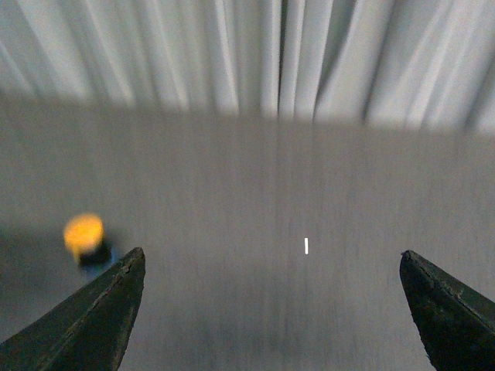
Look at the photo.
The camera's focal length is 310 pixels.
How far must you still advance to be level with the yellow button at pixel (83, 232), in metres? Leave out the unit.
0.174
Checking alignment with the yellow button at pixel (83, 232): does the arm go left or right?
left
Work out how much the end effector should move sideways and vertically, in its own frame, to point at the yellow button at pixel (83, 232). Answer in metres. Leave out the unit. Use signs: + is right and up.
(-0.178, -0.126)
